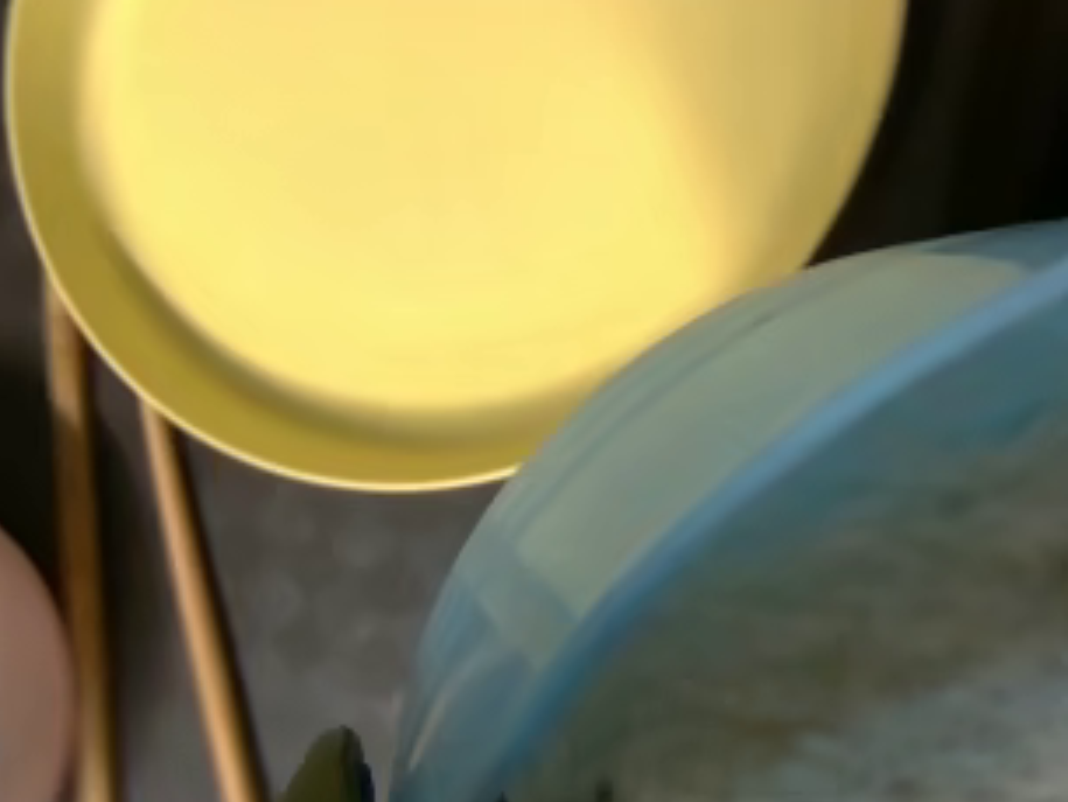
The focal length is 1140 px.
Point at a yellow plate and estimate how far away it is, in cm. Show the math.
Location: (453, 33)
Opposite edges: (12, 136), (870, 136)
Span in the image = 870 - 12 = 858 px
Actual span: about 17.9 cm
Distance = focal length * actual span / span in the image = 1140 * 17.9 / 858 = 23.8 cm
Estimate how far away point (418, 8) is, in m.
0.241
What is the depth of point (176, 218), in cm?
26.2
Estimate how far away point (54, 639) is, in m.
0.269
